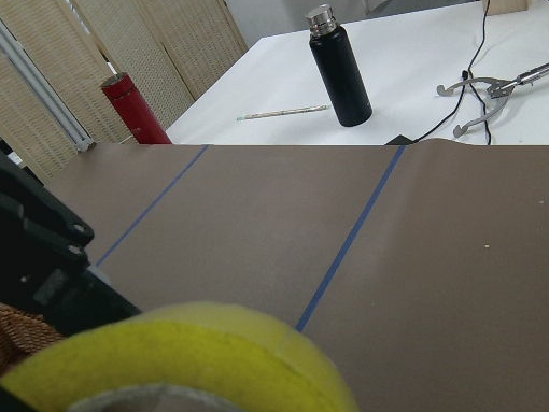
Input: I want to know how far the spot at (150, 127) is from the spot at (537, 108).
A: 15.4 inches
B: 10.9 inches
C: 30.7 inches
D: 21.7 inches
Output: C
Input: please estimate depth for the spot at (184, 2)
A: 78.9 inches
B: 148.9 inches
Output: A
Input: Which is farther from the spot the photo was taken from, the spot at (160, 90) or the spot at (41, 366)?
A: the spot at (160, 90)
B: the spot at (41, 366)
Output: A
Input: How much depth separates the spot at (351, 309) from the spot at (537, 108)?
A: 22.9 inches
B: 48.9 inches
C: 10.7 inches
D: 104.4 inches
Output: C
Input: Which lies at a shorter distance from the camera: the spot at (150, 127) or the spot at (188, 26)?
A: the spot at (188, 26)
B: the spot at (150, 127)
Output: B
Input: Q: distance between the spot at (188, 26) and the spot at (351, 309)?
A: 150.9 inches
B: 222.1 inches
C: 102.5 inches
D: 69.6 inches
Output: D
